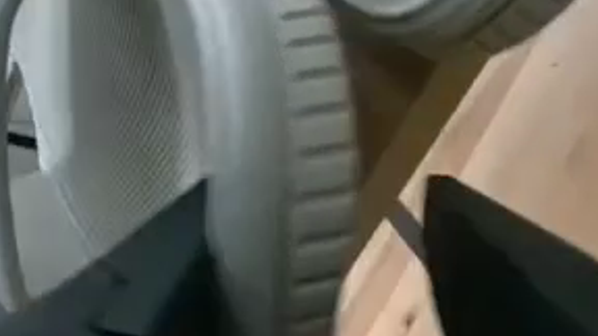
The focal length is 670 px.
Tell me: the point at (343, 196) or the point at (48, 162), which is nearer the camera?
point at (343, 196)
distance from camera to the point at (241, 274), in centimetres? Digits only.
7.8
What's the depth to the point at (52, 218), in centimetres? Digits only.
12.9
